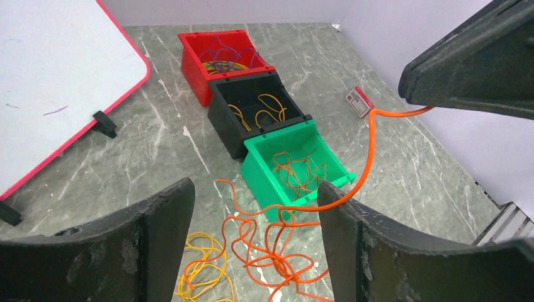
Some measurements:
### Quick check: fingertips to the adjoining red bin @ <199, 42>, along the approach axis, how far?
~391 millimetres.

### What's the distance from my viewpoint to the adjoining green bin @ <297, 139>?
~475 millimetres.

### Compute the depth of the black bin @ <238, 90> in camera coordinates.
~478 millimetres.

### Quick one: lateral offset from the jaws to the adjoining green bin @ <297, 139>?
Right by 58 millimetres.

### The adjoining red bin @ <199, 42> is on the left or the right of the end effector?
Left.

